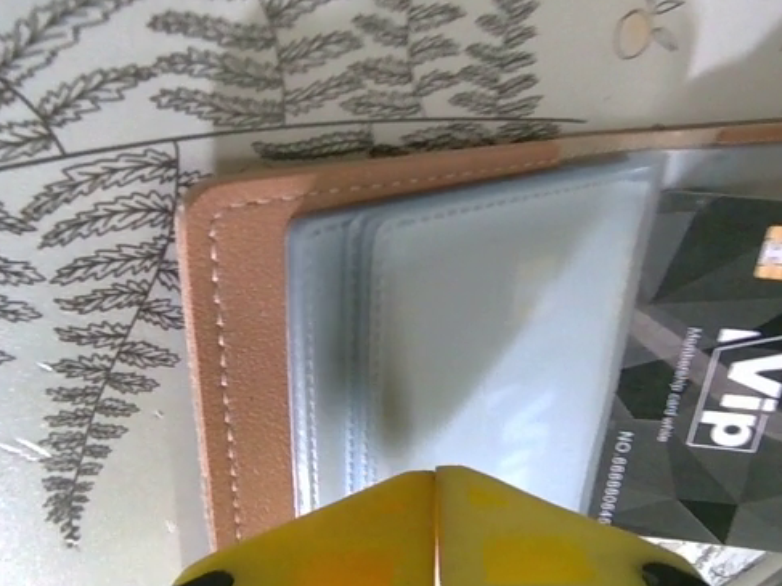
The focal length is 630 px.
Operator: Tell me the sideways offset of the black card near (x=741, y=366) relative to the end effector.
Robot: Best guess: 63 mm right.
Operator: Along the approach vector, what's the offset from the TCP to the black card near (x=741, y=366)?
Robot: About 38 mm.
